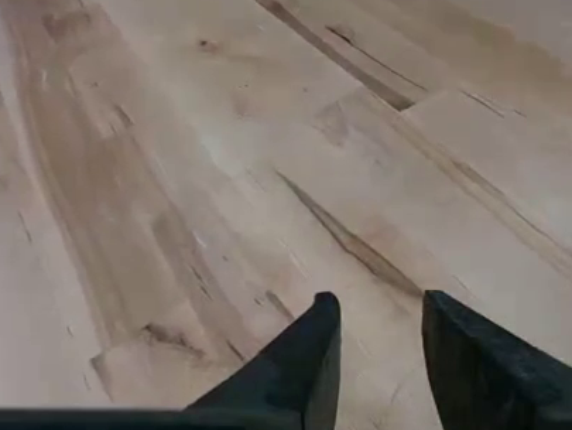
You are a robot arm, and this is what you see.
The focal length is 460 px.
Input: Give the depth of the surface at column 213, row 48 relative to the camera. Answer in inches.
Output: Approximately 12.1 in.
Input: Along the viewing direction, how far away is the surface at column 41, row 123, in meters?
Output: Approximately 0.295 m.
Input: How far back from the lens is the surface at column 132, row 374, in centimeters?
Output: Approximately 17.9 cm.
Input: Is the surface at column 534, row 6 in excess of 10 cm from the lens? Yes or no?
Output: Yes.
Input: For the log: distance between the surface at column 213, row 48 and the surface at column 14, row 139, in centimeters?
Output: Approximately 13.1 cm.
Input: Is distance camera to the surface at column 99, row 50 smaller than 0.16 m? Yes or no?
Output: No.
